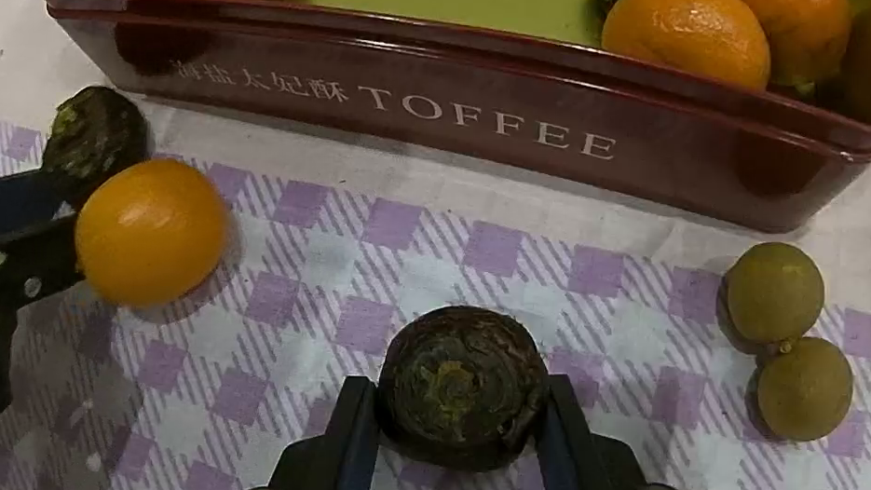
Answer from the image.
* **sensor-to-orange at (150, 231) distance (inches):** 5
